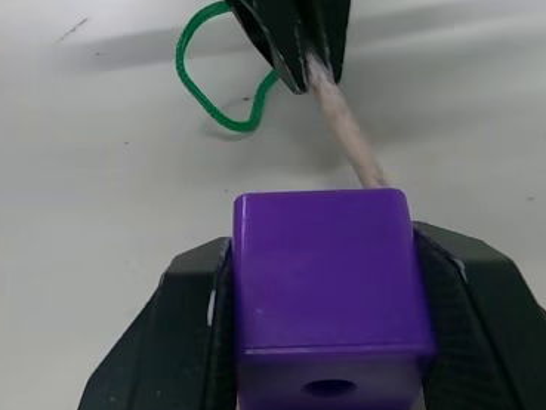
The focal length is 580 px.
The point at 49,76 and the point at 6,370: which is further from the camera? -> The point at 49,76.
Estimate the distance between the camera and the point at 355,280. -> 84 mm.
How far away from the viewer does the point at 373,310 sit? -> 81 mm.
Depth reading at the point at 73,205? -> 131 mm.
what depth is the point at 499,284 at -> 73 mm.
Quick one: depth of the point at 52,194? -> 134 mm.
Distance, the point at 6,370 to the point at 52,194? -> 43 mm.
